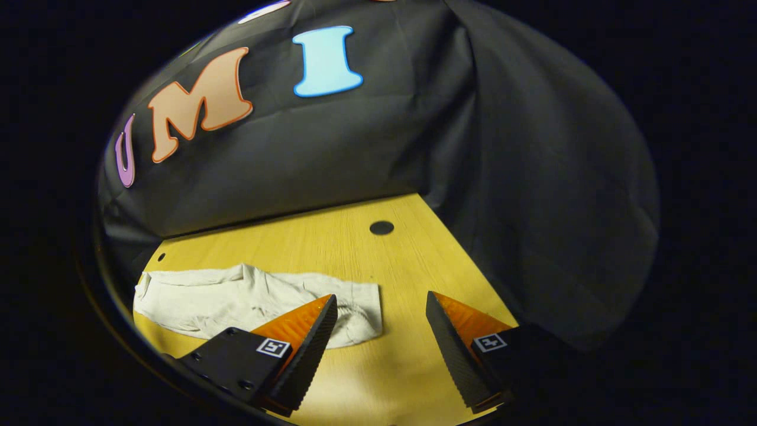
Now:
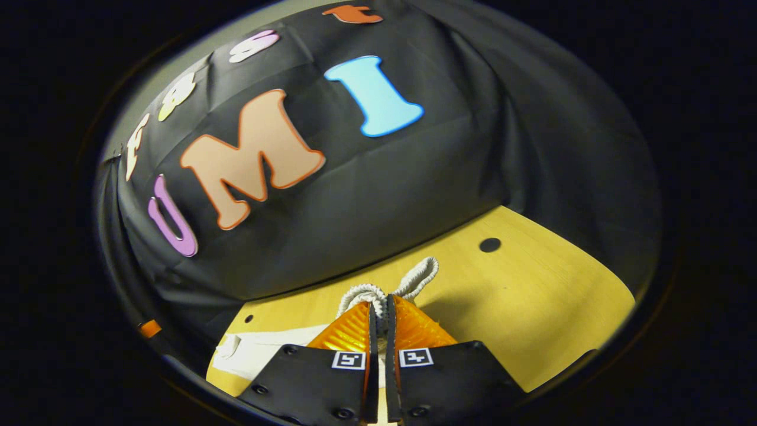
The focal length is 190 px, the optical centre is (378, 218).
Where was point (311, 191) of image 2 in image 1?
[230, 137]
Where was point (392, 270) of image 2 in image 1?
[285, 228]
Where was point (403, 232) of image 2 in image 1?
[299, 194]
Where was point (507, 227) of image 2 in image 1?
[409, 216]
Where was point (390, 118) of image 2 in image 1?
[325, 82]
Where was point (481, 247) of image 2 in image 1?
[371, 227]
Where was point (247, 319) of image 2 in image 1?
[160, 258]
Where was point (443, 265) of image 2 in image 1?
[328, 236]
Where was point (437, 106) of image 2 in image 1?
[381, 81]
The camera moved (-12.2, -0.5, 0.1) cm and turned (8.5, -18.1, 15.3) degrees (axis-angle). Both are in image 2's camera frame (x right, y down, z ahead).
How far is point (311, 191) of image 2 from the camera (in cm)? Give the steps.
Same point in image 1: (230, 137)
Lens distortion: too large to triangulate
Depth ≈ 47.0 cm
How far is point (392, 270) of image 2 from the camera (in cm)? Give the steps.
Same point in image 1: (285, 228)
Lens distortion: too large to triangulate
Depth ≈ 50.5 cm
